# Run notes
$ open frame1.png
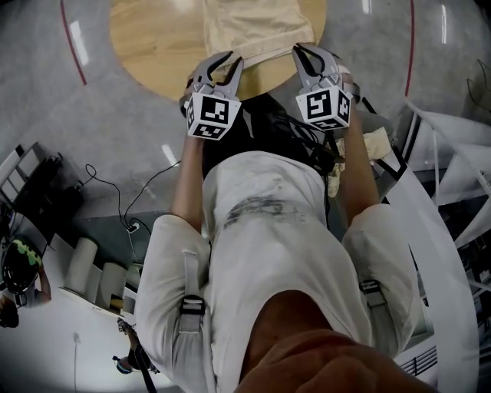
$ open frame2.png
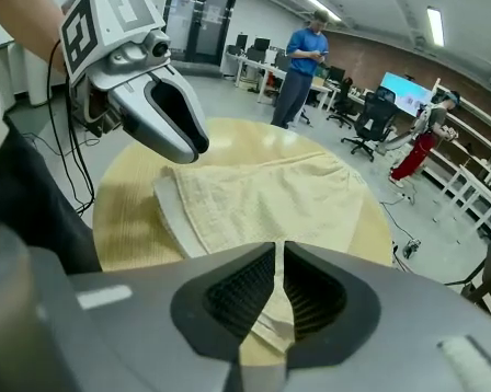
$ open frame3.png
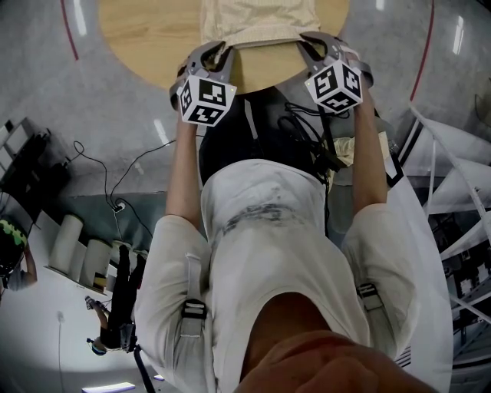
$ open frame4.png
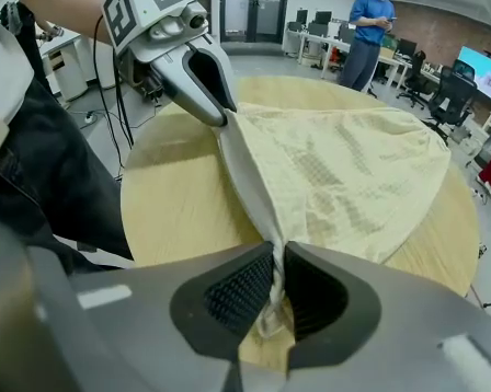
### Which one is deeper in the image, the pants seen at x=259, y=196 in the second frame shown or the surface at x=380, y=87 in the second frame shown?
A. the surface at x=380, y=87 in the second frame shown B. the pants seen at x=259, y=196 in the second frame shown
A.

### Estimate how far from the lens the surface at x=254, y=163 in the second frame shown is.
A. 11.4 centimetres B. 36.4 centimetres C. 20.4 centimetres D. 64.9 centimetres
B.

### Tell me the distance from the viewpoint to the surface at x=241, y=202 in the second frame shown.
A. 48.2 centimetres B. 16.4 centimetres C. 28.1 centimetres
C.

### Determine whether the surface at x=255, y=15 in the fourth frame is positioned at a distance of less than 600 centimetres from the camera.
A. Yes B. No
A.

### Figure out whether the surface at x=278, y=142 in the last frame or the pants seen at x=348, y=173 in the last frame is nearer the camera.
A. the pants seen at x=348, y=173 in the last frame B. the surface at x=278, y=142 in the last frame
A.

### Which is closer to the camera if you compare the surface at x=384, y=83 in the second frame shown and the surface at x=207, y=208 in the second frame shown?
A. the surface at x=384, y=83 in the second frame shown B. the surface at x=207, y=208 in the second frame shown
B.

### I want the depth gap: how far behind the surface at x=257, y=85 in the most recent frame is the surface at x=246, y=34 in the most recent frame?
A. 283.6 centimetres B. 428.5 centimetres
A.

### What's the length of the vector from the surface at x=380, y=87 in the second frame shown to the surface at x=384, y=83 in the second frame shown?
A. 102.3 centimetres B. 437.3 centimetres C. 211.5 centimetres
C.

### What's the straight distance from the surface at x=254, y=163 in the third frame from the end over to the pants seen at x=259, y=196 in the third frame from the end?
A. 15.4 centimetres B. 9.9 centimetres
B.

